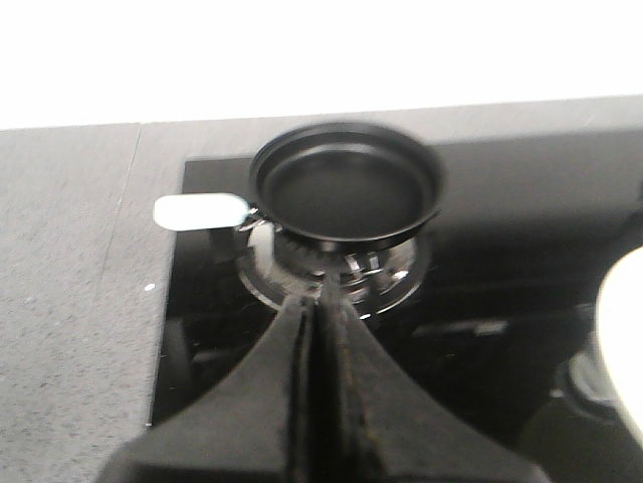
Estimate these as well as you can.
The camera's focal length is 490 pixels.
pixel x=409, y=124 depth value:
25.9 inches
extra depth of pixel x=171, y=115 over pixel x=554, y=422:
12.1 inches
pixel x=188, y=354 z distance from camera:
14.8 inches
